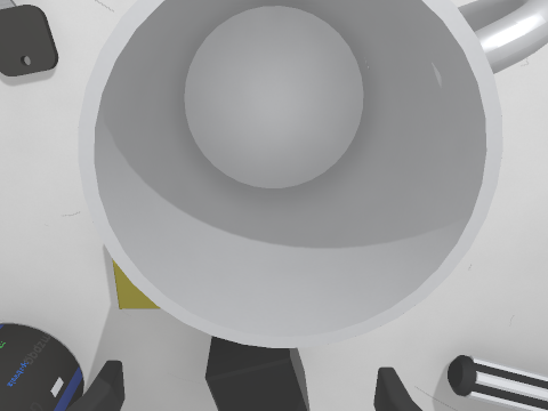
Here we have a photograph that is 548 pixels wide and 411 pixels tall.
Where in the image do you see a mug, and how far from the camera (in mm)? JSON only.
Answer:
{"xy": [298, 154], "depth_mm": 196}

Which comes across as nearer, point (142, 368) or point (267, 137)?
point (267, 137)

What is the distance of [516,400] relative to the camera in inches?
8.81

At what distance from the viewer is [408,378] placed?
0.24m

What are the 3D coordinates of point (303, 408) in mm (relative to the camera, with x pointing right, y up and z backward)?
(13, -89, -200)

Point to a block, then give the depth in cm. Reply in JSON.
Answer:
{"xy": [256, 378], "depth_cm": 19.4}

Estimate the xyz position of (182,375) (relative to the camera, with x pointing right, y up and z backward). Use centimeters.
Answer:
(-4.9, -8.9, -23.8)

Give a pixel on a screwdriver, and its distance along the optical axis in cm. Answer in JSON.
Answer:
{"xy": [514, 387], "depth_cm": 22.2}

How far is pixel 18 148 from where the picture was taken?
0.20 metres

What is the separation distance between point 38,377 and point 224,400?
8.4 centimetres

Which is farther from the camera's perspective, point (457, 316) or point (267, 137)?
point (457, 316)

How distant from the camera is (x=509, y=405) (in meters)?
0.22

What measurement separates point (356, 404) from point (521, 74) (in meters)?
0.18

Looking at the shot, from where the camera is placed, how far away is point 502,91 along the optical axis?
0.636 feet

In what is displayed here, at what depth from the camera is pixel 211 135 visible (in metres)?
0.19

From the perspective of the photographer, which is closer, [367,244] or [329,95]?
[367,244]

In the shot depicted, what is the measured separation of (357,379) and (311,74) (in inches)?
6.27

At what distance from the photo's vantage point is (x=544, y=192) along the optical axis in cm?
20.9

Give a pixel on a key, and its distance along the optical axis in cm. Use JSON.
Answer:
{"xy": [19, 39], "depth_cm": 17.8}

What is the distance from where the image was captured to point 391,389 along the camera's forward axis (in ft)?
0.52

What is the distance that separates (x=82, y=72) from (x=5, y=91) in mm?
35
